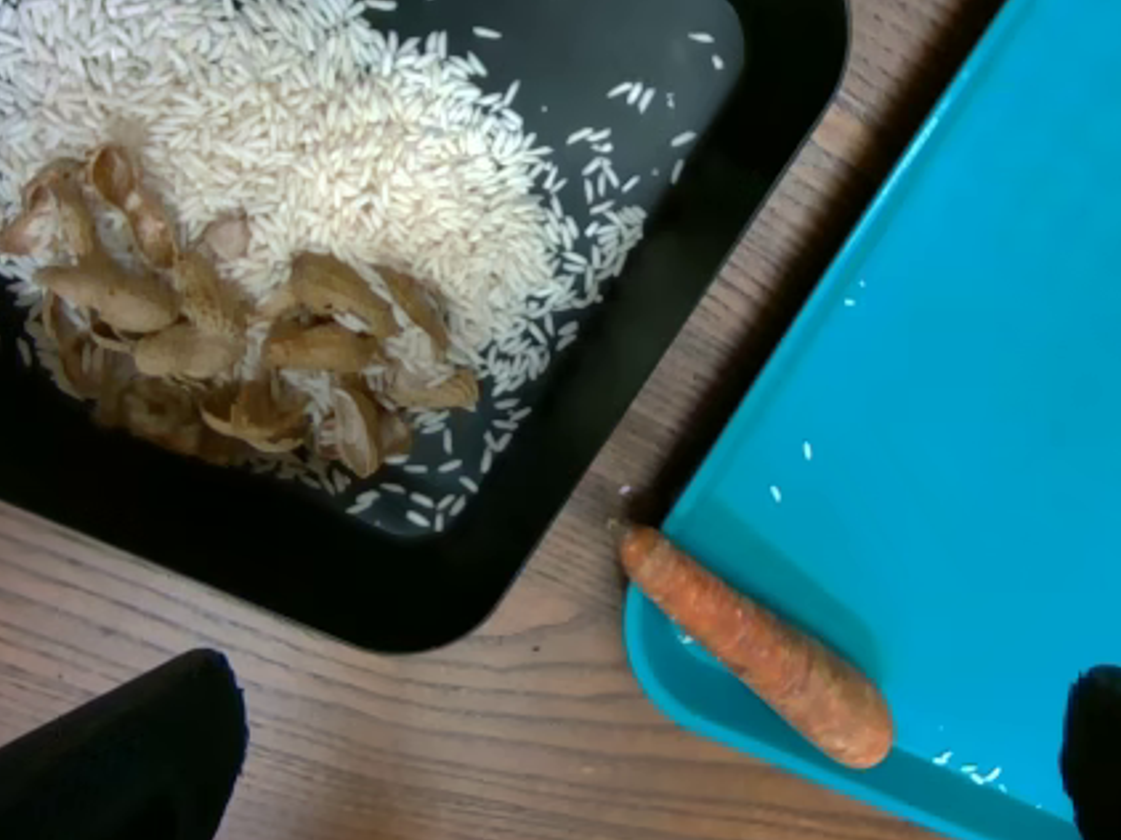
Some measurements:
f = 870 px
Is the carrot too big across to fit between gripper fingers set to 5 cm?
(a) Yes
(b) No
(b) No
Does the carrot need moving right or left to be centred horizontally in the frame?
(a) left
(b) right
(a) left
